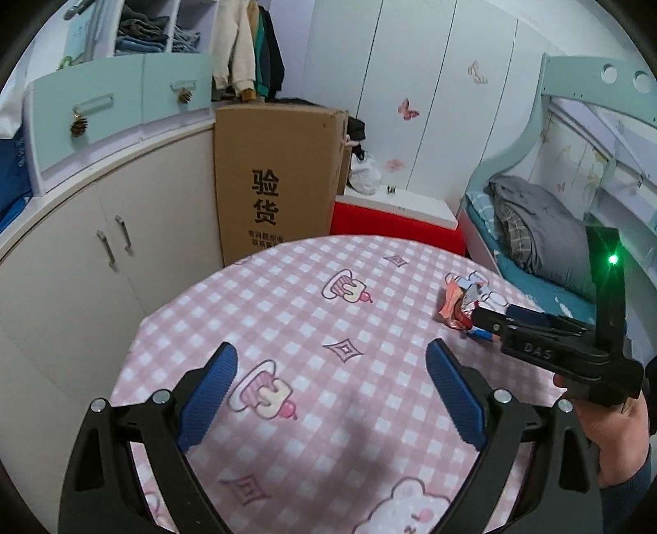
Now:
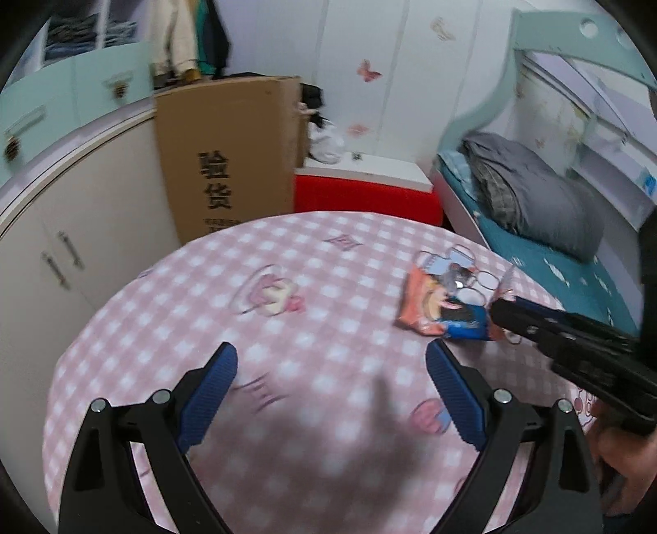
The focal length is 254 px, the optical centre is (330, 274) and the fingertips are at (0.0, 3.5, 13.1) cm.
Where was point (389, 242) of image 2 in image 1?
[428, 264]
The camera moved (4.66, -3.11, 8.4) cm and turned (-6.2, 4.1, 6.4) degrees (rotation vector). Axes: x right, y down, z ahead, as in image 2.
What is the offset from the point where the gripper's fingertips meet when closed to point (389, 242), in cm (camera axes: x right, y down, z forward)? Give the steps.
In image 1: (428, 264)
Lens distortion: too large to triangulate
Estimated depth ≈ 25.5 cm
Right of the camera ≈ 6.1 cm
Down from the camera ≈ -3.3 cm
From the fingertips = (right, down, depth) − fingertips = (6.1, -3.3, 25.5) − (0.0, 3.5, 13.1) = (6.1, -6.8, 12.4) cm
Would closing now pinch that exact spot? no
